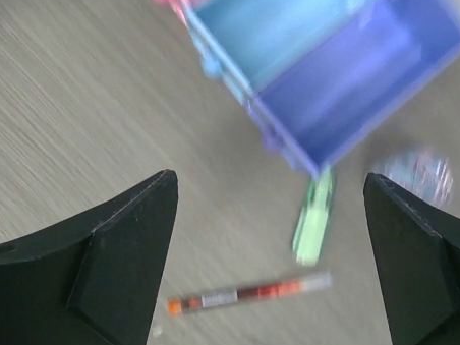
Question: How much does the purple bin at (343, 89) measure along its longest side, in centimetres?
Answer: 17.2 cm

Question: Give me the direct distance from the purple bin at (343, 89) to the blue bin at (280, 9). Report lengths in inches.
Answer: 3.6 in

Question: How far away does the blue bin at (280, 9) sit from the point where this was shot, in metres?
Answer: 0.356 m

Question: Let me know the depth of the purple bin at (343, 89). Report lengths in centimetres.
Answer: 36.2 cm

